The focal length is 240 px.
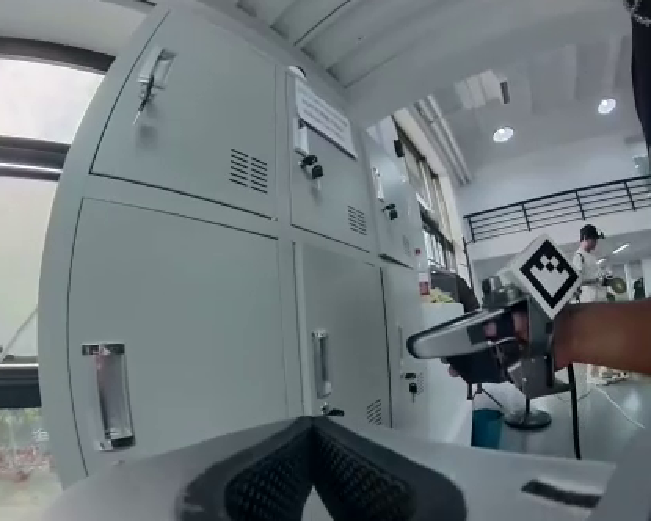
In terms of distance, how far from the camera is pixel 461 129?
16.894 ft

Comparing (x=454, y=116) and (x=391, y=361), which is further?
(x=454, y=116)

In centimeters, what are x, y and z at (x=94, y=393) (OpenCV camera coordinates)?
(-21.3, 11.4, 13.8)

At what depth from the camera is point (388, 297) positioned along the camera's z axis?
596 mm

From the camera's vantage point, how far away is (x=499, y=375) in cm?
22.4

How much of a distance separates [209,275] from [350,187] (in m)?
0.429

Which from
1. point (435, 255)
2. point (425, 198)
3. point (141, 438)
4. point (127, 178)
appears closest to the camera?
point (141, 438)

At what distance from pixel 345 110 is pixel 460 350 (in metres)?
1.878

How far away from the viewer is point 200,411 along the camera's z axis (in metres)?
0.210

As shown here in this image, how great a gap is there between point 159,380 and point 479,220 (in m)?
7.320

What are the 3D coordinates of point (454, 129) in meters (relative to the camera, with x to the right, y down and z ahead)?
(3.068, -3.218, 5.166)

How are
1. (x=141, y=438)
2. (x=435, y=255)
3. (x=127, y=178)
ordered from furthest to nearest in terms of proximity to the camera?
1. (x=435, y=255)
2. (x=127, y=178)
3. (x=141, y=438)

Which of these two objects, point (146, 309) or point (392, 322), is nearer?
point (146, 309)

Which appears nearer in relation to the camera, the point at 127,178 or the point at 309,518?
the point at 127,178

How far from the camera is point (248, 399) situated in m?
0.259

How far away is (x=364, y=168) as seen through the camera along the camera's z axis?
0.680 metres

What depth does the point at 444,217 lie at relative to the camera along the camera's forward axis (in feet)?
18.364

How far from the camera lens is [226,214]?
30.8cm

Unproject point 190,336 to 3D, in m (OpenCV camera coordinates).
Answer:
(-0.151, 0.082, 0.230)

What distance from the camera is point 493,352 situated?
0.230 metres

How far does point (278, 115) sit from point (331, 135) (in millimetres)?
173

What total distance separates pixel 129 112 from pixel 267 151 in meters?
0.222

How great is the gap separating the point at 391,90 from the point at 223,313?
1844mm
